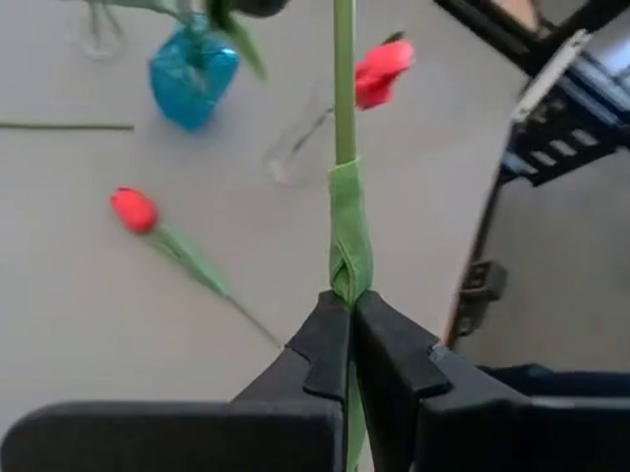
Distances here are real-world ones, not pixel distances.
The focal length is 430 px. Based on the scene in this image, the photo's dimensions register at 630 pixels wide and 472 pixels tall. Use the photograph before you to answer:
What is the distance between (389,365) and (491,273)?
501mm

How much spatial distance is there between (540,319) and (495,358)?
0.261 m

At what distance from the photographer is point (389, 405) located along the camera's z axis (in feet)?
0.223

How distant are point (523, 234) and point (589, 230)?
14.90 inches

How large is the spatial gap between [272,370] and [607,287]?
2.000m

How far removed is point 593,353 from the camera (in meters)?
1.564

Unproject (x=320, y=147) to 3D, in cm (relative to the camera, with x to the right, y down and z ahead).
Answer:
(0.7, -11.2, 53.9)

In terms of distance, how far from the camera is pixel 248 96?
521mm

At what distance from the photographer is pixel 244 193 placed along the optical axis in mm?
484

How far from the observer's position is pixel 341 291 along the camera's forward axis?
10.0cm

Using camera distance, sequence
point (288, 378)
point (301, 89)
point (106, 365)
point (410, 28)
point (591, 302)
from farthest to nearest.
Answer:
point (591, 302) → point (410, 28) → point (301, 89) → point (106, 365) → point (288, 378)

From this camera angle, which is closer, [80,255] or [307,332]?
[307,332]

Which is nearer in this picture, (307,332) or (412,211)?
(307,332)

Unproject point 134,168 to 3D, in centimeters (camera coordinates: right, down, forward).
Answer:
(-19.1, -7.1, 44.4)

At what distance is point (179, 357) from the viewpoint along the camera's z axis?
1.347 feet

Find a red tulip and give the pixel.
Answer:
(382, 70)

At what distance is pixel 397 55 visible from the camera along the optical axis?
218 mm

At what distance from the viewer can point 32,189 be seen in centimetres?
40.1
